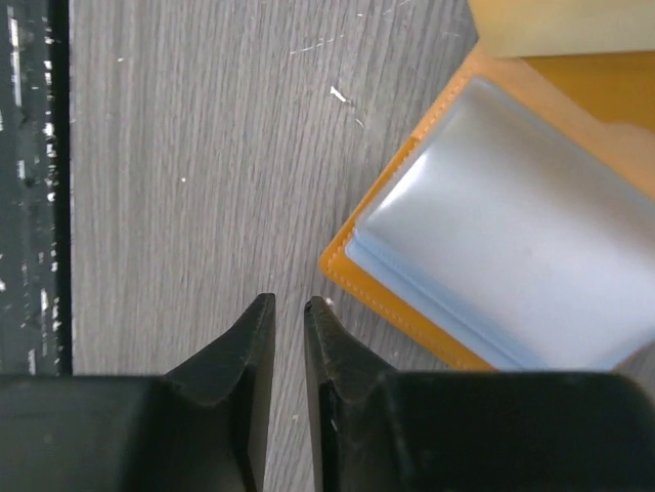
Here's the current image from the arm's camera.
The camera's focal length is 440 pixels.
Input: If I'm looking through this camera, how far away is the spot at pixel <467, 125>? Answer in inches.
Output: about 5.3 inches
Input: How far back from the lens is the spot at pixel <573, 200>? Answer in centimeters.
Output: about 13.6 centimeters
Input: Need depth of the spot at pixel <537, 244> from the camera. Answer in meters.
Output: about 0.136 meters
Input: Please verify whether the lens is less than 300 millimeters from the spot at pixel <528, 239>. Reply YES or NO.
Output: YES
